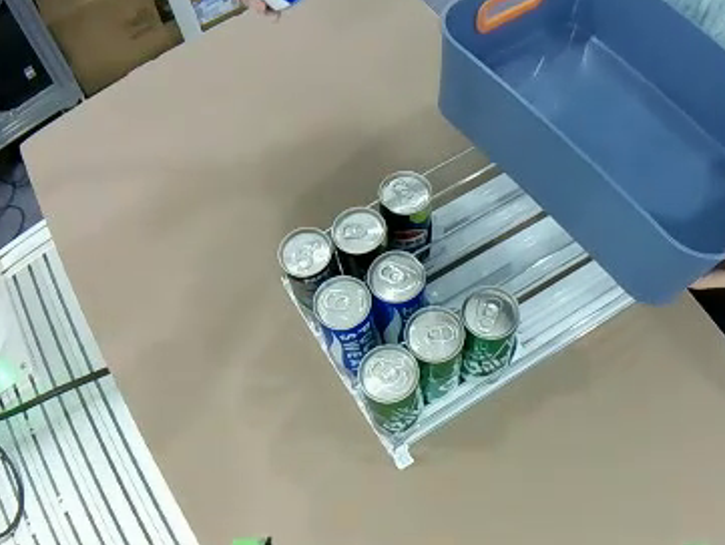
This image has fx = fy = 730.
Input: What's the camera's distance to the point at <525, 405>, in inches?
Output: around 28.2 in
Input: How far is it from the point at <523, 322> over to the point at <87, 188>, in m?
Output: around 0.582 m
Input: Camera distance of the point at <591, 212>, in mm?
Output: around 515 mm
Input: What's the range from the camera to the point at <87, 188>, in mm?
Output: around 911 mm
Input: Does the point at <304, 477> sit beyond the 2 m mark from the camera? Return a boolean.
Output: false
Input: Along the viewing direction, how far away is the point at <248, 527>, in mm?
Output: around 694 mm
